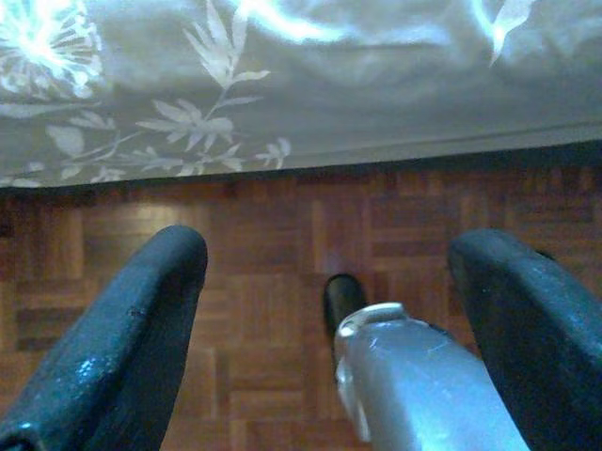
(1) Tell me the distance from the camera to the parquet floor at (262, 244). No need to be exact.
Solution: 656mm
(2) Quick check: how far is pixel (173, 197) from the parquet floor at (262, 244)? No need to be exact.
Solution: 173mm
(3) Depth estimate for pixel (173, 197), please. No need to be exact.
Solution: 654mm
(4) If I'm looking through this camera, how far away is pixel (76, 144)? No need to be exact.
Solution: 354mm
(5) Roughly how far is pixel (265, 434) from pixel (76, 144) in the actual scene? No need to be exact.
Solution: 557mm
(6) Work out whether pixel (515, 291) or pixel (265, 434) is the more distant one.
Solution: pixel (265, 434)
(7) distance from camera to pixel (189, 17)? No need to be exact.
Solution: 240mm
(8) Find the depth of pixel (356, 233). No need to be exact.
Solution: 653mm
